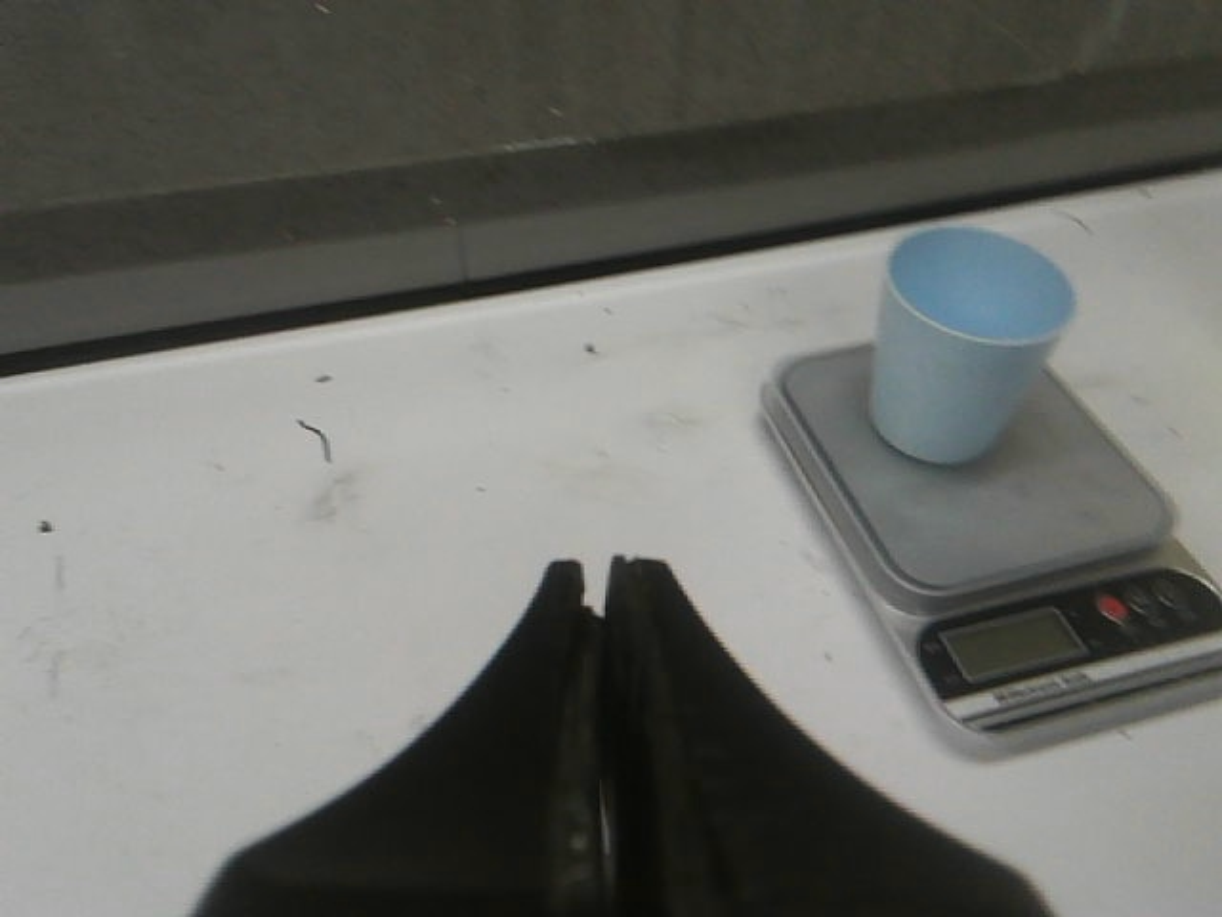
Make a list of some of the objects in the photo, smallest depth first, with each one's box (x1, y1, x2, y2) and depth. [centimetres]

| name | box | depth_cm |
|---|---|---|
| gray digital scale | [764, 346, 1222, 753] | 39.5 |
| blue plastic cup | [869, 227, 1075, 464] | 42.4 |

